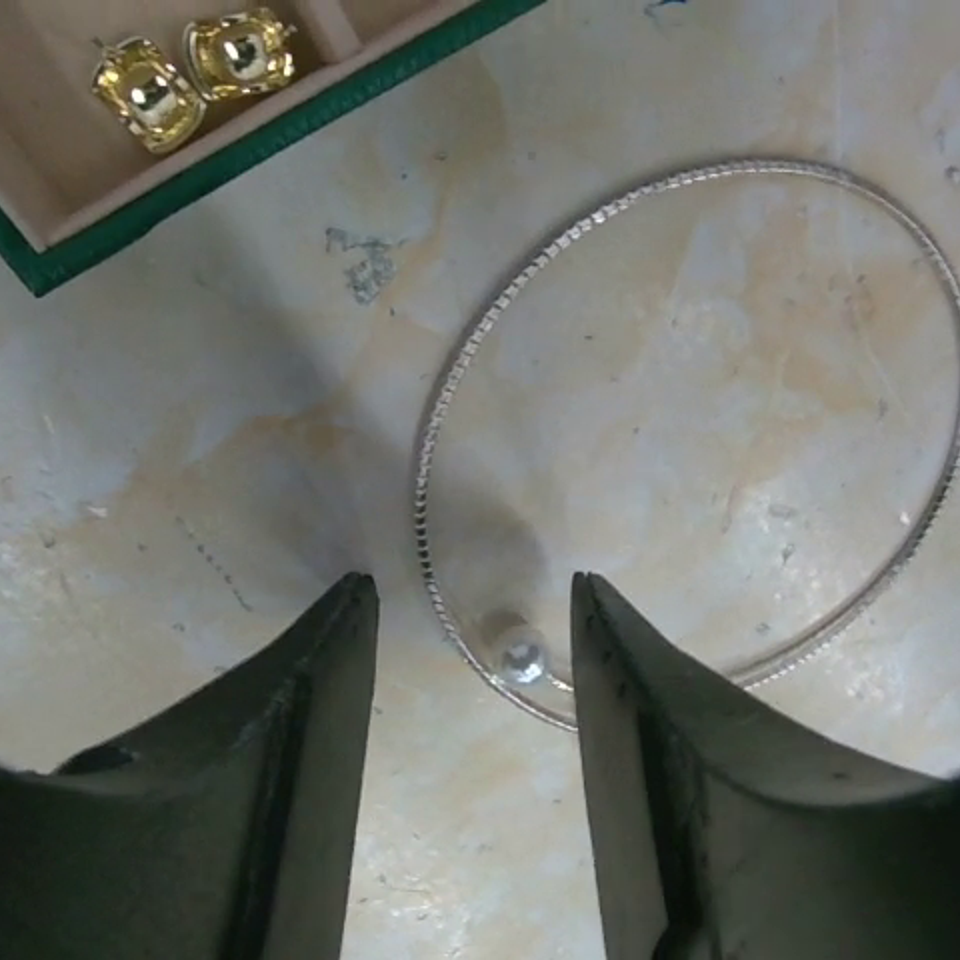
Q: Would the small gold earring at (235, 45) survive a crop that discards the right half of the image?
A: yes
Q: If the tiny gold stud earring at (153, 99) were pushed a little toward the right edge of the frame, would it get farther from the centre?
A: no
Q: If the tiny gold stud earring at (153, 99) were dragged vertically to the bottom of the photo, would the bottom-right quarter contain it?
A: no
